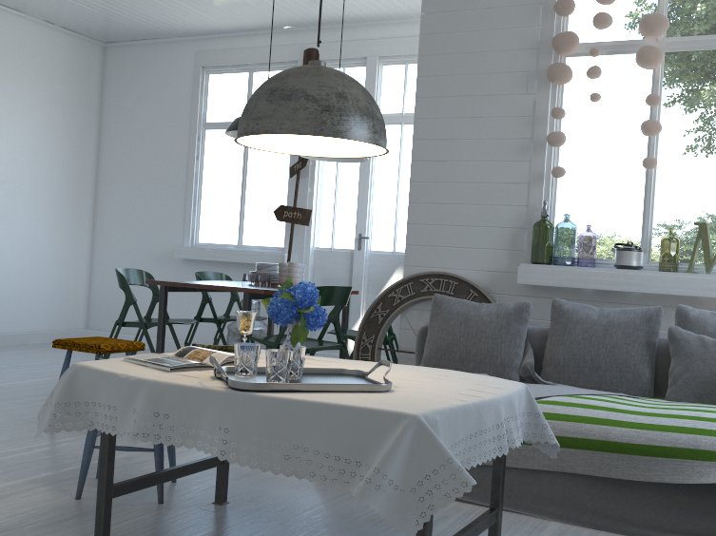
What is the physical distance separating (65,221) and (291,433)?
8.12 meters

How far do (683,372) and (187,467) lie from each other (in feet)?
8.54

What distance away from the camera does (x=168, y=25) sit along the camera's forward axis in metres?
9.38

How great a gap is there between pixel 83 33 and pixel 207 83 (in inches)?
65.7

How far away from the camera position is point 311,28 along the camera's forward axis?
356 inches

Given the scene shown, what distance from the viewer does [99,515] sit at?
318 cm

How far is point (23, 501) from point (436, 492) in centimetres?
211

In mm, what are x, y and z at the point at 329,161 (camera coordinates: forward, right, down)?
(8211, -278, -1040)

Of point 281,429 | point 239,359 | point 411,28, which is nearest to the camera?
point 281,429

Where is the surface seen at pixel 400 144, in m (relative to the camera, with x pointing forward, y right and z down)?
(8.61, 0.44, -1.25)

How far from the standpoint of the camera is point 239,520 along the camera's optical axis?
12.0 ft

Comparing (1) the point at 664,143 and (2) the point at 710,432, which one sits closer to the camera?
(2) the point at 710,432

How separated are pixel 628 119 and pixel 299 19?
14.8ft

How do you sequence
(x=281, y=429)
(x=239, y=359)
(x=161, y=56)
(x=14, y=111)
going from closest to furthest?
(x=281, y=429), (x=239, y=359), (x=14, y=111), (x=161, y=56)

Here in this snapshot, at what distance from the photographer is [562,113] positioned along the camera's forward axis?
5.33 metres

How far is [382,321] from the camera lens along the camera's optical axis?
590 centimetres

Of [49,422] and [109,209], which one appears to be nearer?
[49,422]

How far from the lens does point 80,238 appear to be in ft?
33.5

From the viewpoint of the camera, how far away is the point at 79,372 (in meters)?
3.04

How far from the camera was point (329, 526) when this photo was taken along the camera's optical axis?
366 centimetres

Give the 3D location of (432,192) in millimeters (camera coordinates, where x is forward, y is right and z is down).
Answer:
(5868, 515, -525)

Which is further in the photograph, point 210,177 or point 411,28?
point 210,177

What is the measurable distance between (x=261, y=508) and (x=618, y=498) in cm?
163
